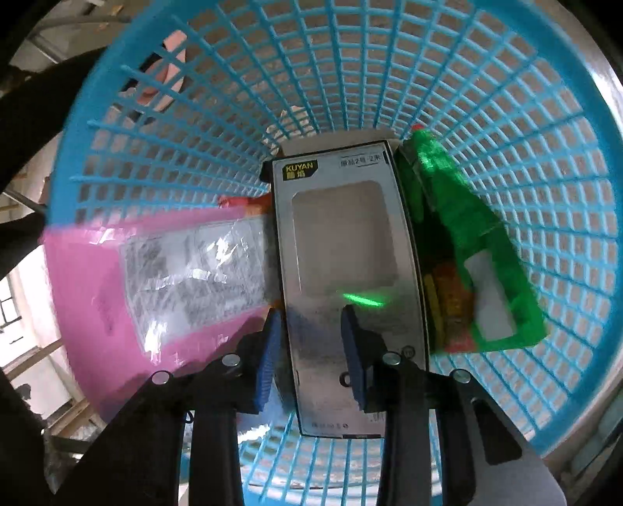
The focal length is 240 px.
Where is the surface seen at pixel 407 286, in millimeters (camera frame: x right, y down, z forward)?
(48, 14, 110)

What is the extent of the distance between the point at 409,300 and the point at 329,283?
4.1 centimetres

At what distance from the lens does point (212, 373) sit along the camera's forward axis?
0.073 metres

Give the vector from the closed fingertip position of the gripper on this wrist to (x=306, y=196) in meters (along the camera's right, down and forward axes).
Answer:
(-0.003, -0.070, 0.001)

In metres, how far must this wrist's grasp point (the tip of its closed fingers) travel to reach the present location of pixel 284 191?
0.076

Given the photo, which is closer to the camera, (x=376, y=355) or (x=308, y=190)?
(x=376, y=355)

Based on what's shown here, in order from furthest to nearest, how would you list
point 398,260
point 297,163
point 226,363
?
point 297,163, point 398,260, point 226,363

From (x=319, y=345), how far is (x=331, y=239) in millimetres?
55

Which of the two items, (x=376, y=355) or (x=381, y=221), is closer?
(x=376, y=355)

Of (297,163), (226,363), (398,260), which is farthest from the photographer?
(297,163)

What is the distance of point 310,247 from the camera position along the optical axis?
4.95 inches

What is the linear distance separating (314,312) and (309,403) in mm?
53

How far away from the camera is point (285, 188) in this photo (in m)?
0.134

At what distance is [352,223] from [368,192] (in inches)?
0.75

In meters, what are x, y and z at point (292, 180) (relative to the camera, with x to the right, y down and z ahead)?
(-0.010, -0.044, 0.133)

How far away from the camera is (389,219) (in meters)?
0.116

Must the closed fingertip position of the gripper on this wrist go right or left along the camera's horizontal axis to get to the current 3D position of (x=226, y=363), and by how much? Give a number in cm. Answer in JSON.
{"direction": "left", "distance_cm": 3.2}

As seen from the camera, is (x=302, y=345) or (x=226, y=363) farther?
(x=302, y=345)

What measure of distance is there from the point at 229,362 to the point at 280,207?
8.7cm

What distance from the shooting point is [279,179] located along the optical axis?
13.6 centimetres

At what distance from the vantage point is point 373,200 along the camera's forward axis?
11.9 cm

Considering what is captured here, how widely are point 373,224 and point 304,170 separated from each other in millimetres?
51

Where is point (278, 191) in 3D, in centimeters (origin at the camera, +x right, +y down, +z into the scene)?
(-1.8, -3.8, 13.5)

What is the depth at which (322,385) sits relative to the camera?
0.374 feet

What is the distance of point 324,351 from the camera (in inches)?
4.59

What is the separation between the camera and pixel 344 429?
0.109 meters
